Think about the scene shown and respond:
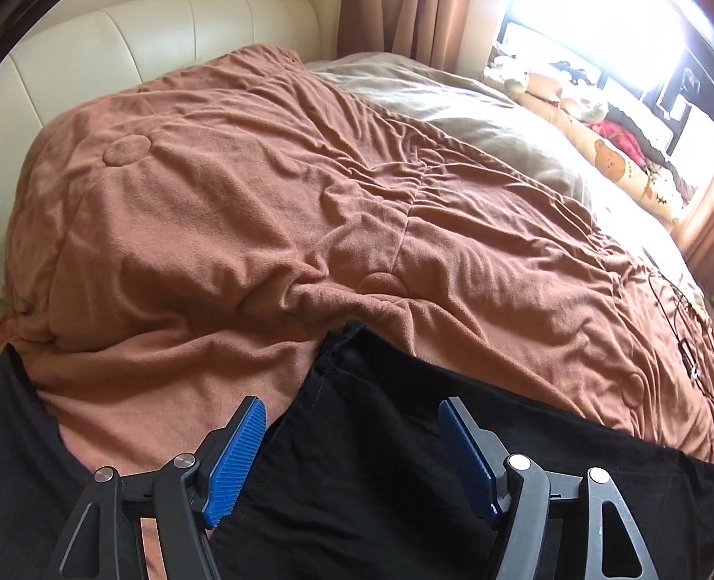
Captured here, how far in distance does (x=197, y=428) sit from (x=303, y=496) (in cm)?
9.9

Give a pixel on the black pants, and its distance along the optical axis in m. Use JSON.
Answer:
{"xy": [395, 470], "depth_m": 0.190}

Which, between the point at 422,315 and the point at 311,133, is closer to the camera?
the point at 422,315

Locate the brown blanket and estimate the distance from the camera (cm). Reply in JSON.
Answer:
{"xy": [228, 217], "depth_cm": 25.2}

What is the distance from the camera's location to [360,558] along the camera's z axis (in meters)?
0.145

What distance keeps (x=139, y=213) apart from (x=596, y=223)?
77.4 cm

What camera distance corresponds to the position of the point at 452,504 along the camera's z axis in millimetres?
177

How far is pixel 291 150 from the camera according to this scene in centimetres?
36.2

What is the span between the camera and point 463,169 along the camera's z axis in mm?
502

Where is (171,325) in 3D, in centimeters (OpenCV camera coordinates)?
(-15.6, 2.7, 21.9)

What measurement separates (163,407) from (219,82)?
1.394 feet

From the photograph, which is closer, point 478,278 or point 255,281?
point 255,281

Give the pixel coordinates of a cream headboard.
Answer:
(126, 36)

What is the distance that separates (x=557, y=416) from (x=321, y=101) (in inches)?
22.10

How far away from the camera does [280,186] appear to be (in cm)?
31.0

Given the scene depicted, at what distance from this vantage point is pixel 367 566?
142mm

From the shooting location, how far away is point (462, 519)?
168 millimetres

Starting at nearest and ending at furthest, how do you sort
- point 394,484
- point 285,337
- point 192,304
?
point 394,484 < point 192,304 < point 285,337

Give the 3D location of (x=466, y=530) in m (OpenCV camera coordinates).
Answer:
(0.086, 0.178, 0.162)

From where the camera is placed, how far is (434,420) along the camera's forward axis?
0.723ft
